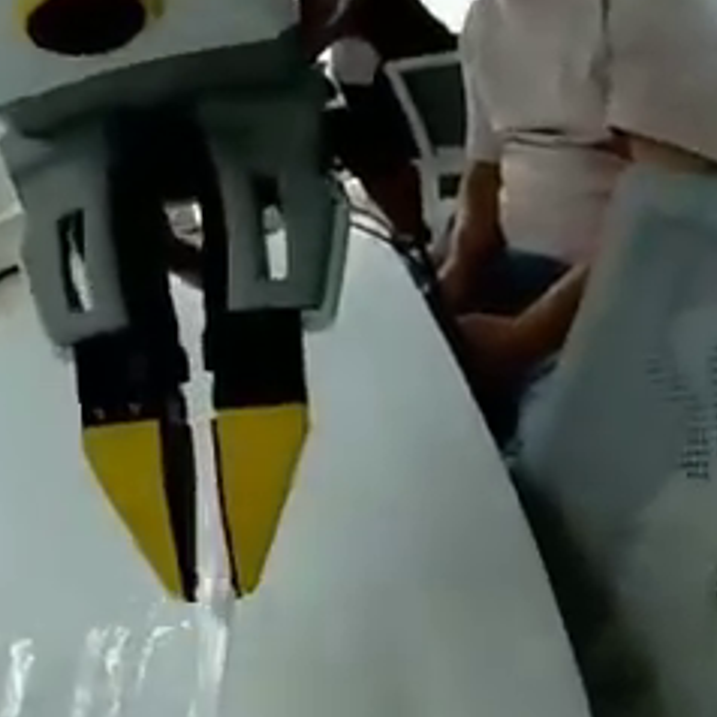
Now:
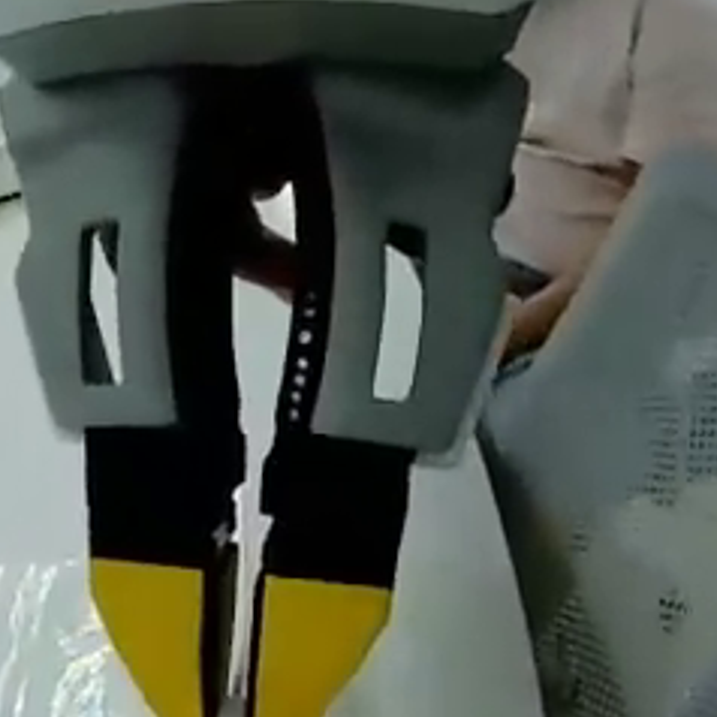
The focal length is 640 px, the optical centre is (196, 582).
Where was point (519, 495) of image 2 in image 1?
[552, 510]
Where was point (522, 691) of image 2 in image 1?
[564, 691]
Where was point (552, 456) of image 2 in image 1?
[569, 466]
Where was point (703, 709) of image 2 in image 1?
out of view
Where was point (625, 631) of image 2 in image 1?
[651, 621]
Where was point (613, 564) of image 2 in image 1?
[634, 561]
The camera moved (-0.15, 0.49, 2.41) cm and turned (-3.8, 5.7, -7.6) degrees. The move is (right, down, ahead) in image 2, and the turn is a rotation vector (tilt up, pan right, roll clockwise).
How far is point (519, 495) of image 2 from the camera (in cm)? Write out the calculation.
Same point in image 1: (552, 510)
Lens distortion: too large to triangulate
Depth by eye ≈ 24.2 cm
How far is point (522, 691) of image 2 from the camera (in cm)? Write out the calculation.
Same point in image 1: (564, 691)
Lens distortion: too large to triangulate
Depth by eye ≈ 18.4 cm
